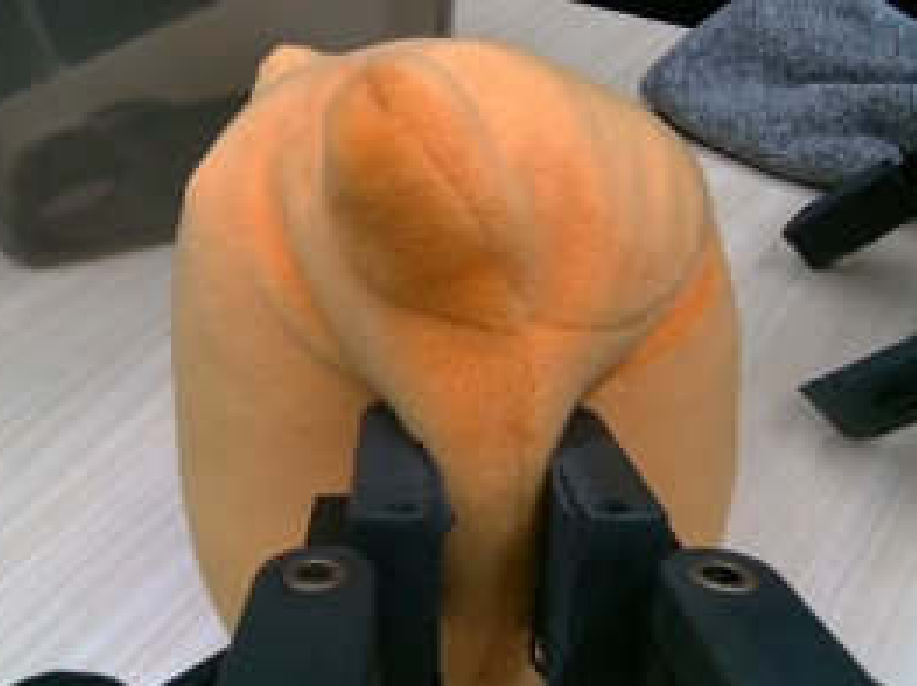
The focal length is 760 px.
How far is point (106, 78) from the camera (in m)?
0.26
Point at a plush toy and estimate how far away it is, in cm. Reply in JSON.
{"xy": [453, 253], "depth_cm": 8.4}
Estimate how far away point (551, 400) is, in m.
0.09
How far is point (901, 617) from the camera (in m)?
0.20
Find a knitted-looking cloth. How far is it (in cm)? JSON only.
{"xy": [803, 82], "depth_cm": 33.6}
